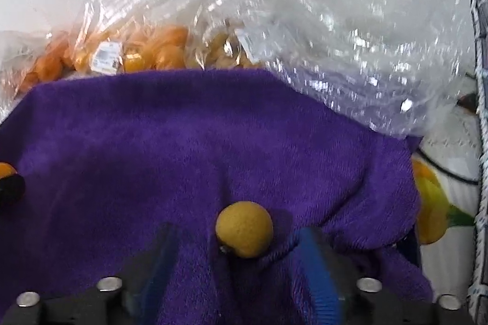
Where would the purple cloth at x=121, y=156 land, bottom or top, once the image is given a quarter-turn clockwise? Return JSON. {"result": "top"}
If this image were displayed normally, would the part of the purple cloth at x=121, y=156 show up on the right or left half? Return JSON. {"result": "left"}
